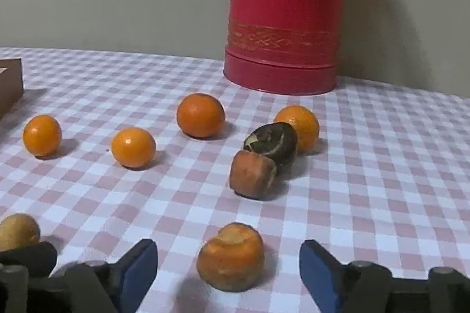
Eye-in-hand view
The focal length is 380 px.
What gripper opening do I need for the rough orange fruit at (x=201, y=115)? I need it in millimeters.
Looks like 42 millimeters.
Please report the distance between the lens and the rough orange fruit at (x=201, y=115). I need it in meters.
It's roughly 0.314 meters from the lens.
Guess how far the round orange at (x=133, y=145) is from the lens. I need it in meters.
Maybe 0.267 meters.
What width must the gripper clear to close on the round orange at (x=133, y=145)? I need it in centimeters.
Probably around 3.3 centimeters.
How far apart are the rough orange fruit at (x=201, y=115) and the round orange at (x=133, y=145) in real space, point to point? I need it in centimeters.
They're about 7.1 centimeters apart.
